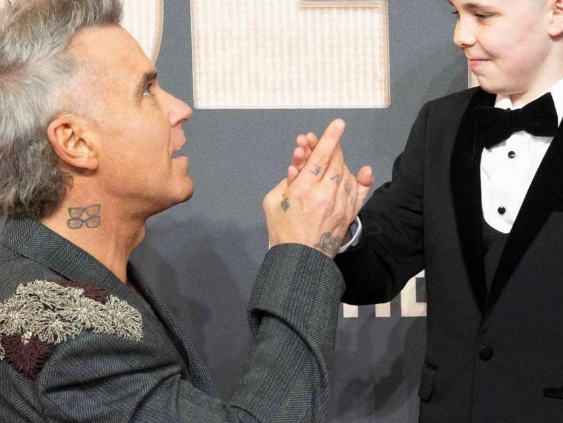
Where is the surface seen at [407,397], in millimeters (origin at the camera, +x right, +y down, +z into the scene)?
(296, 435, 2438)

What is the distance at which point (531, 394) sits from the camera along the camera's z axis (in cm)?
171

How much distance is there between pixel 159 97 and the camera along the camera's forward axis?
1.56 meters

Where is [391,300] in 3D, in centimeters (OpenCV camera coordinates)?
(25, 21, 241)

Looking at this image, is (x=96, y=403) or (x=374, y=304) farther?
(x=374, y=304)

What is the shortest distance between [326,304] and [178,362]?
22 centimetres

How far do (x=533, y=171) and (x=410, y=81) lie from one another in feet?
2.12

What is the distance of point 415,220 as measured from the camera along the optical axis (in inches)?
76.5

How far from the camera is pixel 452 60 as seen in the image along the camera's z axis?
2353mm

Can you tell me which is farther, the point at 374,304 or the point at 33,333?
the point at 374,304

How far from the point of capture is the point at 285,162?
2389mm

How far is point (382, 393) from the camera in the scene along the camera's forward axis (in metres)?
2.44

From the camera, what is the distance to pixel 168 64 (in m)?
2.36

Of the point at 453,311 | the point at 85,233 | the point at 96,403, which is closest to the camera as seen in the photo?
the point at 96,403

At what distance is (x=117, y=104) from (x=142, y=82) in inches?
2.4

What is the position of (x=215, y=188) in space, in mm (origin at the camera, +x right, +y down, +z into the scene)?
(-153, -54, 2398)

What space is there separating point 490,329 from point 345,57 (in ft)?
2.80

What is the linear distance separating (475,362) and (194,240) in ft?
2.90

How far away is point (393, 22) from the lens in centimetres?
234

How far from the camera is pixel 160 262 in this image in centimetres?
244

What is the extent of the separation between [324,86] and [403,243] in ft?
1.87

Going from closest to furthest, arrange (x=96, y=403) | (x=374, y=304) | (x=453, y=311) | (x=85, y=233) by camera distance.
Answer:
1. (x=96, y=403)
2. (x=85, y=233)
3. (x=453, y=311)
4. (x=374, y=304)

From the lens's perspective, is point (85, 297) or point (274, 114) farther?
point (274, 114)
